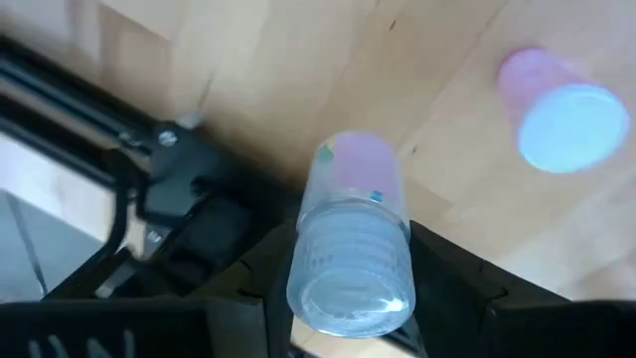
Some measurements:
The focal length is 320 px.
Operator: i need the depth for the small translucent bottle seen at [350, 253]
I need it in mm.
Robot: ~77 millimeters
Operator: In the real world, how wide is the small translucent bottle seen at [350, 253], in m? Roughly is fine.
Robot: ~0.03 meters
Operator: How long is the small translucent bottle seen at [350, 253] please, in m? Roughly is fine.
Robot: ~0.07 meters
